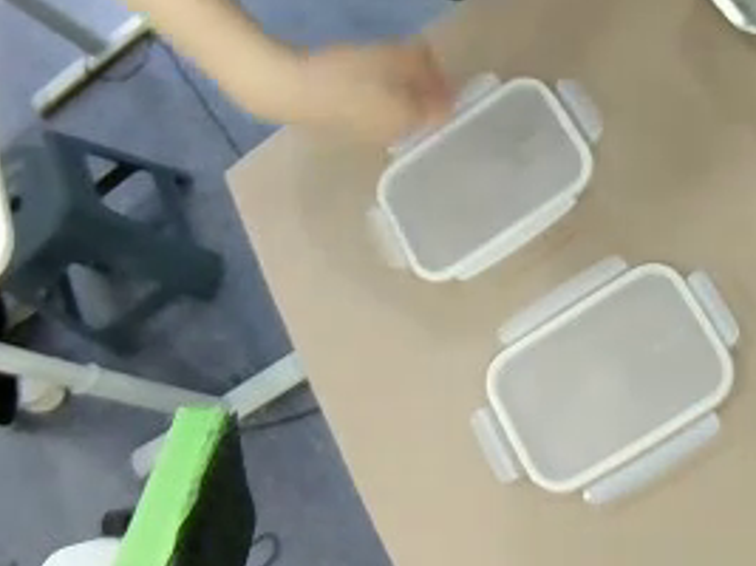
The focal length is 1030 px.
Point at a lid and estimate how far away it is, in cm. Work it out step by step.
Position in the image: (627, 366)
Opposite edges: (506, 432), (720, 298)
Size in pixels = √((720 - 506)² + (432 - 298)²) = 252 px
Physical size ≈ 20.6 cm
Depth = focal length · physical size / size in pixels = 1030 · 20.6 / 252 = 84.2 cm
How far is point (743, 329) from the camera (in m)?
0.790
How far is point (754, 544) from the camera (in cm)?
72.6
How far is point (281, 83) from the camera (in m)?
0.805
